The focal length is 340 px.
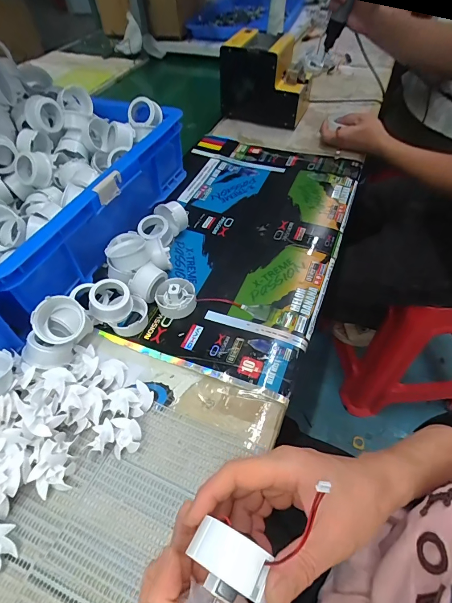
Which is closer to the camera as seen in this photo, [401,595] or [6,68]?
[401,595]

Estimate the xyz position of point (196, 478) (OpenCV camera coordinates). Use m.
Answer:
(-0.030, 0.176, 0.341)

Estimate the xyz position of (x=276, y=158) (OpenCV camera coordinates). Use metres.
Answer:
(0.104, -0.294, 0.704)

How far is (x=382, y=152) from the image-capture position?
0.67m

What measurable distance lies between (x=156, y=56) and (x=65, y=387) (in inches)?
45.64

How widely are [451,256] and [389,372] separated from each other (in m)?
0.42

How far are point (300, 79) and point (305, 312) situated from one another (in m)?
0.58

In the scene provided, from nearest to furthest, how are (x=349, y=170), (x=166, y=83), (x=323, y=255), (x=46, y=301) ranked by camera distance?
(x=46, y=301) → (x=323, y=255) → (x=349, y=170) → (x=166, y=83)

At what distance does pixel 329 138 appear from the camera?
2.305 feet

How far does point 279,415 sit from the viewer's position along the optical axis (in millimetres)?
375

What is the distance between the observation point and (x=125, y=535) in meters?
0.31

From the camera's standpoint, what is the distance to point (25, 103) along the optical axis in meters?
0.53

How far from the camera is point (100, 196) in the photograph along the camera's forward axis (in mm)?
447

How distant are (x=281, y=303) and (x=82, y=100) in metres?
0.50

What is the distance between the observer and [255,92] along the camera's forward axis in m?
0.77

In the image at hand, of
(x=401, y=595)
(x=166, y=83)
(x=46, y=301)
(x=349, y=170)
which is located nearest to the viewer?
(x=401, y=595)

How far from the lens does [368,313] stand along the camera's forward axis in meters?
0.84

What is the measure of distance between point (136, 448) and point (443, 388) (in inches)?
37.39

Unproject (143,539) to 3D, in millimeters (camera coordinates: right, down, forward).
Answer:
(-75, 216, 312)

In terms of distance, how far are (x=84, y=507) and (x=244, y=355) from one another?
226mm

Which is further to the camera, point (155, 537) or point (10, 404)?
point (10, 404)

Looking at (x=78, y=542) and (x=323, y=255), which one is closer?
(x=78, y=542)

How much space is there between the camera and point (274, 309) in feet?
1.52
